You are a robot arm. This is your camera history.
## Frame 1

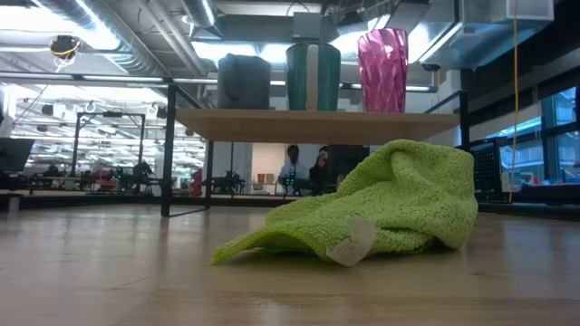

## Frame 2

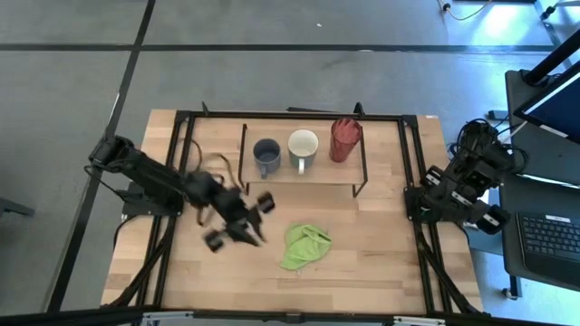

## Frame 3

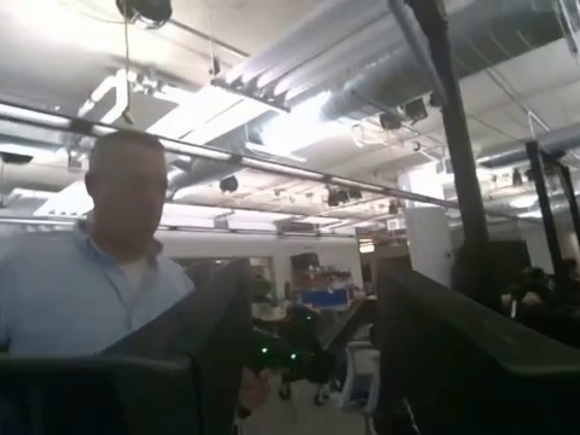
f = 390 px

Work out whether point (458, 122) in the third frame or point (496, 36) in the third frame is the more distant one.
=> Point (496, 36) in the third frame, by depth.
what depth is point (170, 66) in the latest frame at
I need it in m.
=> Somewhere near 2.54 metres.
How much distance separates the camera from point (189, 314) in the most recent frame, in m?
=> It's roughly 0.07 metres from the lens.
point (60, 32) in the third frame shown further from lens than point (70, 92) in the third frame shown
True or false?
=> false
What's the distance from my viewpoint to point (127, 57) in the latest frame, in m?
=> The depth is 2.38 metres.
